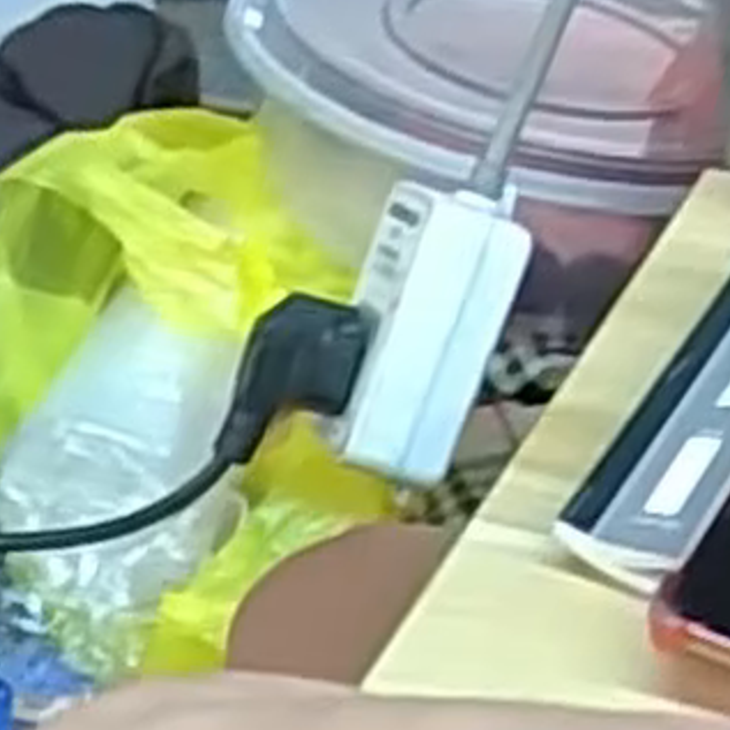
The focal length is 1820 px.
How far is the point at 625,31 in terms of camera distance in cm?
75.3

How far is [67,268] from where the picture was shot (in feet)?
2.204

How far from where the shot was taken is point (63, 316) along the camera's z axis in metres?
0.645

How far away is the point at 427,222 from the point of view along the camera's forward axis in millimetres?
557

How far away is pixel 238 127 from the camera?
2.463 feet

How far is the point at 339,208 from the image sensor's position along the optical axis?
0.754 m

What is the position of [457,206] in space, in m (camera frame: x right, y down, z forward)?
(0.028, -0.048, 0.556)

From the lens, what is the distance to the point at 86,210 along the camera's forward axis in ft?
2.100

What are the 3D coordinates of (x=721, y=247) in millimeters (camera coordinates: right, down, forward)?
(105, -35, 538)

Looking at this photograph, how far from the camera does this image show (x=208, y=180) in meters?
0.702

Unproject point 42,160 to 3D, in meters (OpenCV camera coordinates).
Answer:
(-0.107, -0.067, 0.624)

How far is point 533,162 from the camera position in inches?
24.19

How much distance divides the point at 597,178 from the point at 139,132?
0.178 meters
